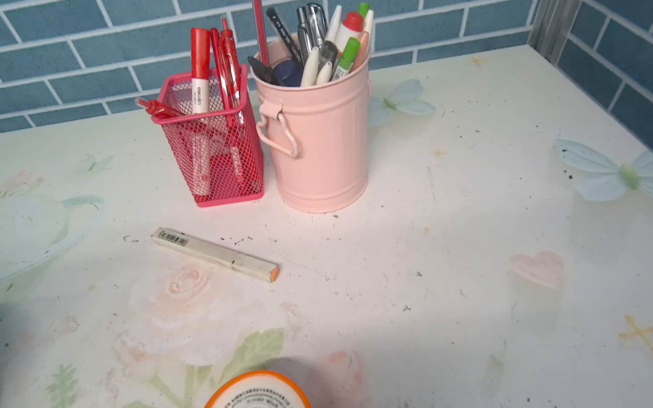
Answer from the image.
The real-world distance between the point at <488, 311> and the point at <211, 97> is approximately 29.2 centimetres.
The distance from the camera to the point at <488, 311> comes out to 25.5 centimetres.
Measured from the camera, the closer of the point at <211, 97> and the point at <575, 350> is the point at <575, 350>.
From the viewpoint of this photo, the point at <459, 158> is 37.6 centimetres away.
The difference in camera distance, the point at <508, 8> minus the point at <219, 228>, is 19.6 centimetres.
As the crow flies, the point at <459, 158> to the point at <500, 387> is 21.9 centimetres.
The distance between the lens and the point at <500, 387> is 21.9 centimetres.
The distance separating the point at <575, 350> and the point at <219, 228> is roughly 29.4 centimetres.
